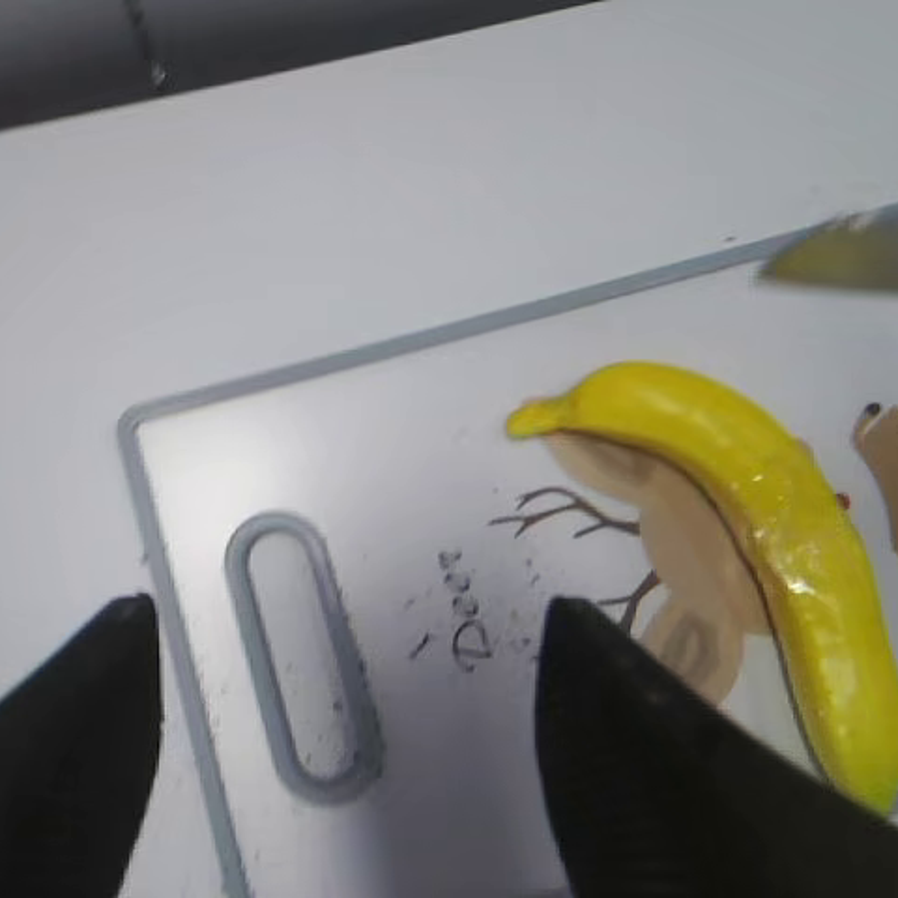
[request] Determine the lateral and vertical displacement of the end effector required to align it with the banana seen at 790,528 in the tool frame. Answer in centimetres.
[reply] right: 15.6 centimetres, then down: 7.5 centimetres
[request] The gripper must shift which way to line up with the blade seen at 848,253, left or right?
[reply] right
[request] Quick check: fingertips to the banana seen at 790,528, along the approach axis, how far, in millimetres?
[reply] 188 millimetres
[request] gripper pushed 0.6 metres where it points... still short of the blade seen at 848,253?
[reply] no
